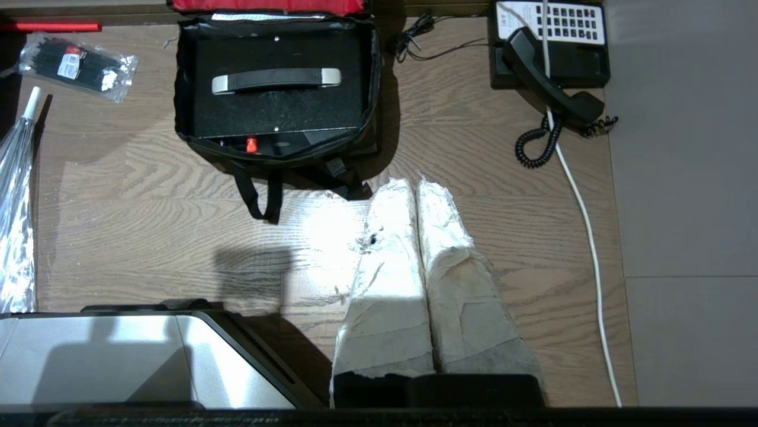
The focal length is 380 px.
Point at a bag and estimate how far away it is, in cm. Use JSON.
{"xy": [280, 70], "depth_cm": 57.9}
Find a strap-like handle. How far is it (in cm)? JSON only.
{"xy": [246, 187], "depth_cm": 60.7}
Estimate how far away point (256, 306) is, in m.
0.683
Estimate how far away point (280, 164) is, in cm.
59.2
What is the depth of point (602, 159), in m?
0.702
